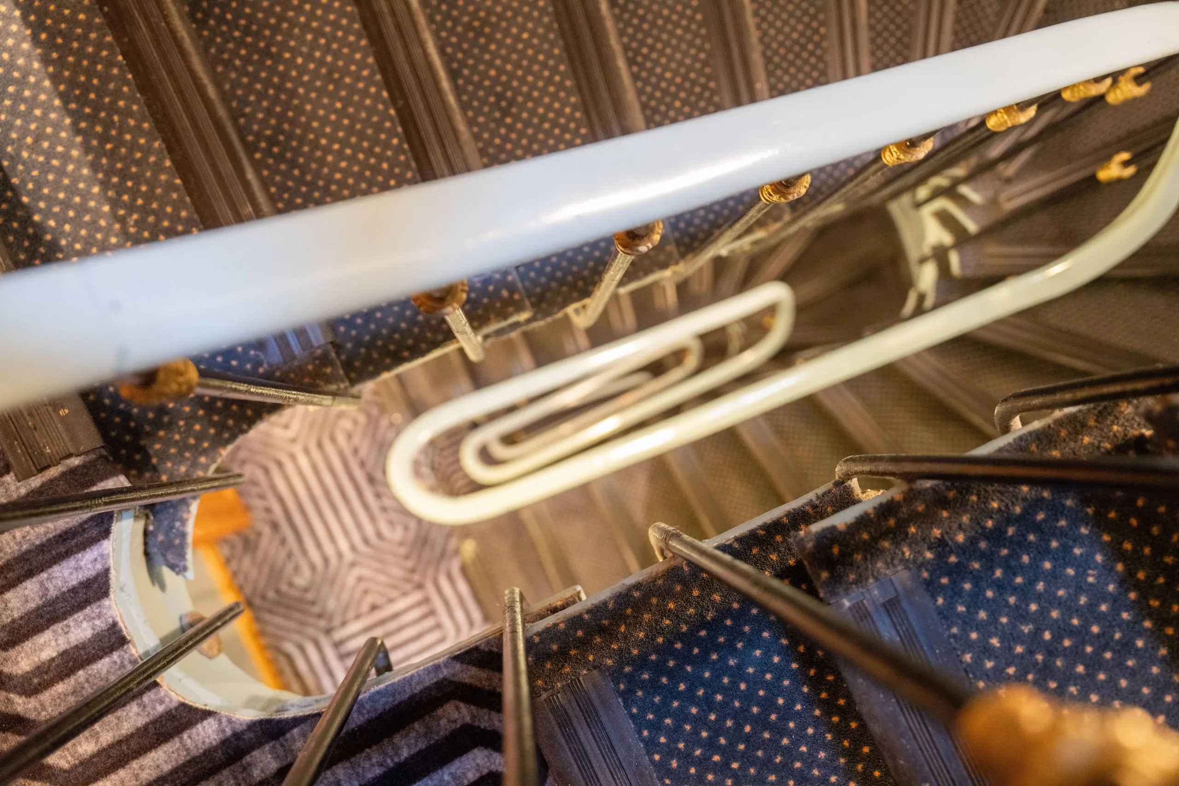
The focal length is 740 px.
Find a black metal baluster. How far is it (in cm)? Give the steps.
Pixel: (822, 625)
Opposite edges: (652, 526), (961, 707)
Apparent span = √((961 − 652)² + (707 − 526)²) = 358 px
Real span ≈ 38.6 cm
Depth = focal length × real span / apparent span = 740 × 38.6 / 358 = 79.8 cm
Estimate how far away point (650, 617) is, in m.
1.181
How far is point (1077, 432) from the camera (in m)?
1.124
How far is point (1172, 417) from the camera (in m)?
1.067
